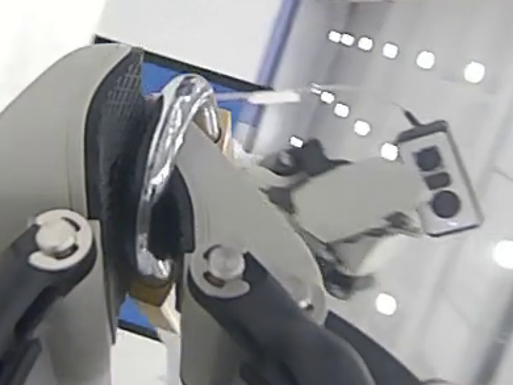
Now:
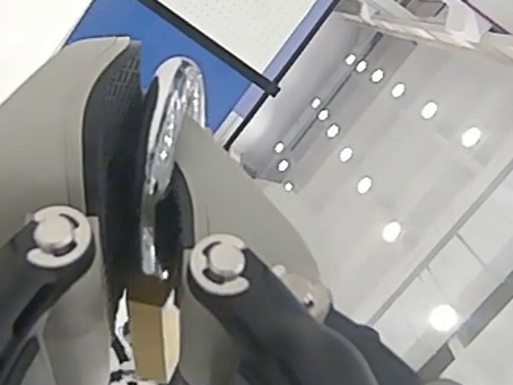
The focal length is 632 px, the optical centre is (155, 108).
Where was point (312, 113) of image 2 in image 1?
[315, 99]
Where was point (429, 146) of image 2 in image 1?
[438, 94]
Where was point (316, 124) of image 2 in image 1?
[322, 107]
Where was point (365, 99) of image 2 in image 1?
[360, 69]
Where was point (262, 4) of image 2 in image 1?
[233, 16]
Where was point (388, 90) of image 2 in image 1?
[380, 53]
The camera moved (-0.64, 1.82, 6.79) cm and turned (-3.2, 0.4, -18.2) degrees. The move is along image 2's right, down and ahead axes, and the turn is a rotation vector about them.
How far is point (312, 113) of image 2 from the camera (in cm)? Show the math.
Same point in image 1: (315, 99)
Lens distortion: small
With the camera's turn undone = (315, 99) rotated by (3.2, -0.4, 18.2) degrees = (311, 114)
Shift in x = 311 - 312 = -1 px, too small to triangulate
Estimated depth ~ 1209.1 cm
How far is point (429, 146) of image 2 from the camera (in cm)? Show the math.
Same point in image 1: (438, 94)
Lens distortion: small
With the camera's turn undone = (438, 94) rotated by (3.2, -0.4, 18.2) degrees = (428, 147)
Shift in x = 428 - 429 = -1 px, too small to triangulate
Estimated depth ~ 1061.2 cm
